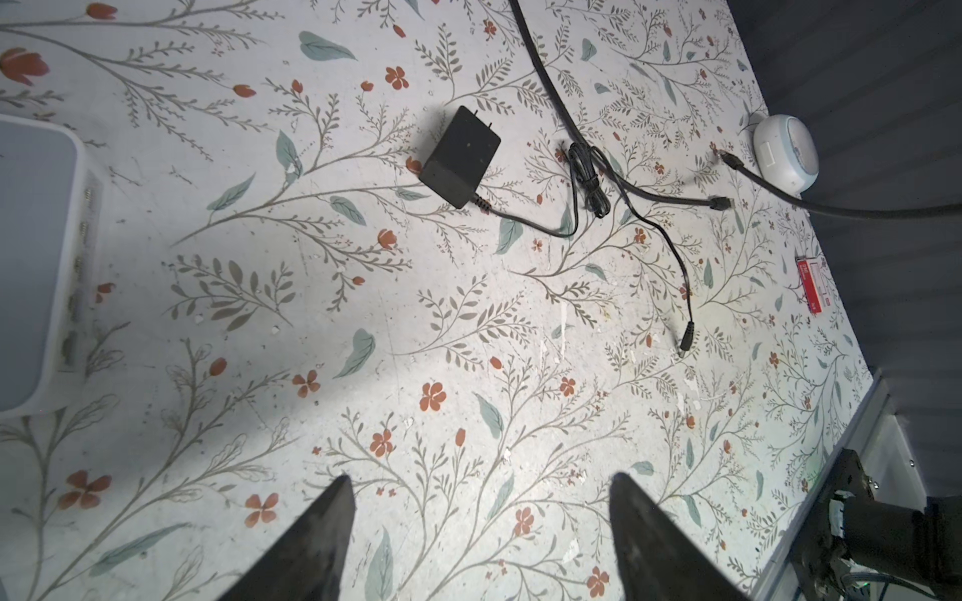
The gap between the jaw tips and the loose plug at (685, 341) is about twenty-eight centimetres.
